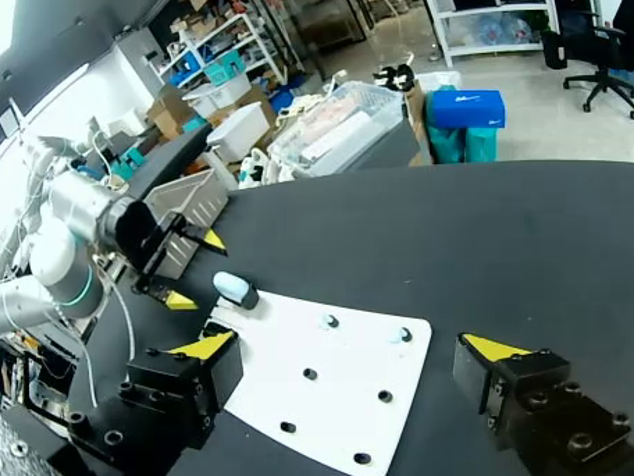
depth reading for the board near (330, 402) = 243 mm
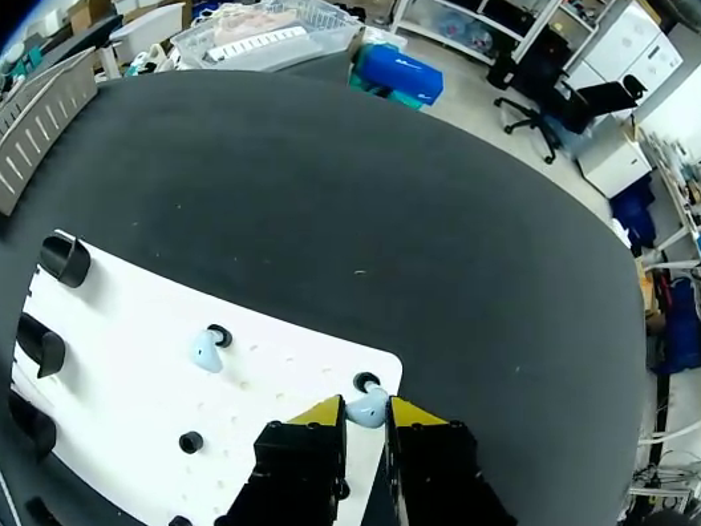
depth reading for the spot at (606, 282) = 226 mm
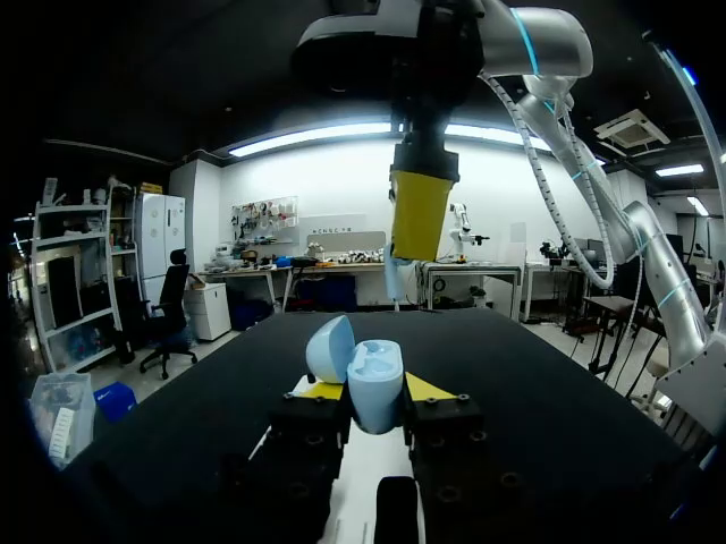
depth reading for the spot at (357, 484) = 146 mm
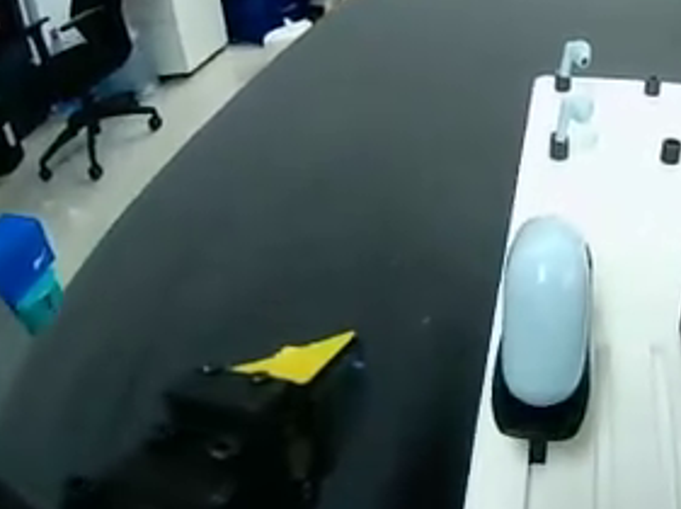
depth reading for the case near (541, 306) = 125 mm
